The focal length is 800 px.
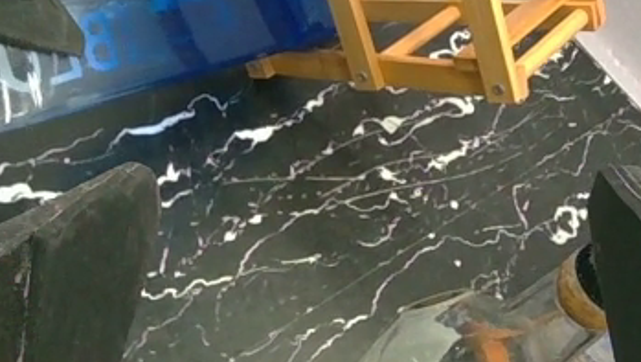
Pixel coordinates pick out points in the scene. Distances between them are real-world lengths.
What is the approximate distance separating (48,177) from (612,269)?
1.426 ft

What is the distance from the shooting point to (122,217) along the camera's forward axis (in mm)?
138

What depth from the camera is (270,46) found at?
0.52m

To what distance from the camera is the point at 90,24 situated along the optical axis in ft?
1.40

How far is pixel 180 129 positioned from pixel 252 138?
0.163ft

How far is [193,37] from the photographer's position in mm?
470

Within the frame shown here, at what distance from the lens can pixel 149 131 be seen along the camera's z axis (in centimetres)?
55.1

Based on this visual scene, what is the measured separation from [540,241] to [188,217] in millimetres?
266

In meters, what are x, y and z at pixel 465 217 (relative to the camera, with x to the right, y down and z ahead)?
(0.110, 0.027, 0.596)

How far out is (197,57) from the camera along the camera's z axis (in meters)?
0.47

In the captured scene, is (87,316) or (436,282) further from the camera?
(436,282)

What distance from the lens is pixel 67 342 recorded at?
0.382 ft

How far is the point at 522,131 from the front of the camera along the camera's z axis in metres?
0.66

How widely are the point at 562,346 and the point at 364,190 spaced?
29.1 centimetres

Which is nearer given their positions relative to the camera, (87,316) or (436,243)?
(87,316)

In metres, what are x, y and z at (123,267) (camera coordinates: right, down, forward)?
(-0.032, 0.014, 0.139)

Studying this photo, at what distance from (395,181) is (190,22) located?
0.20 meters

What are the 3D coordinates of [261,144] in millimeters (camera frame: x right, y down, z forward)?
(-40, -27, 573)

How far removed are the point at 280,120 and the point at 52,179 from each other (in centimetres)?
16.1

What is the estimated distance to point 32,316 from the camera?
106mm
